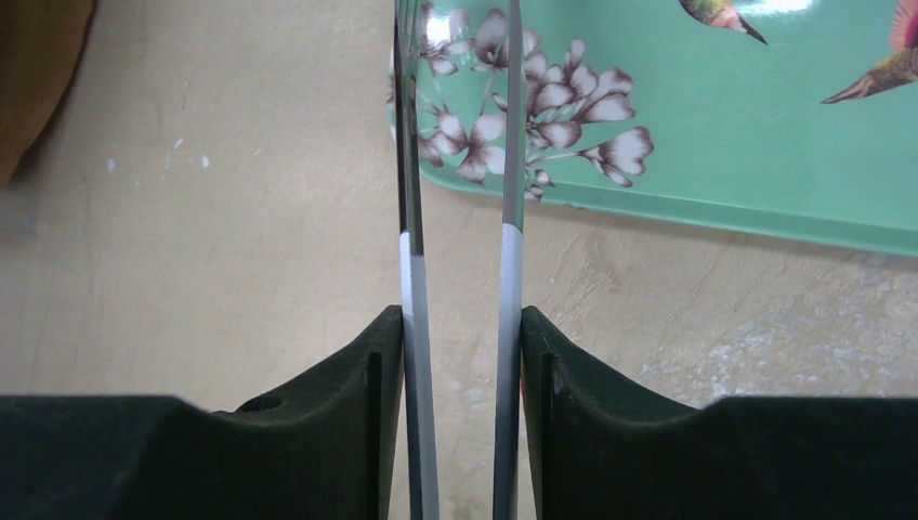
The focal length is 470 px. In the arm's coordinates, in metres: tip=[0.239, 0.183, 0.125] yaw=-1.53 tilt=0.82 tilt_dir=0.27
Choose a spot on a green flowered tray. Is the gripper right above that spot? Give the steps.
Green flowered tray: at (758, 130)
Where the gripper would land: (513, 273)
Error right in the picture ≈ 0.118 m
Error up in the picture ≈ 0.072 m
Picture right, in the arm's axes = (cos(yaw), sin(yaw)) = (cos(-1.53), sin(-1.53)) = (0.041, -0.999)
Picture up, in the arm's axes = (-sin(yaw), cos(yaw)) = (0.999, 0.041)
Move = error right · picture right + error up · picture up = 0.118 · (0.041, -0.999) + 0.072 · (0.999, 0.041) = (0.077, -0.115) m
New position = tip + move = (0.239, 0.183) + (0.077, -0.115) = (0.316, 0.068) m
Distance to move = √(0.077² + (-0.115)²) = 0.138 m
Lined up (within 0.02 m)? 0.138 ≥ 0.02, so no
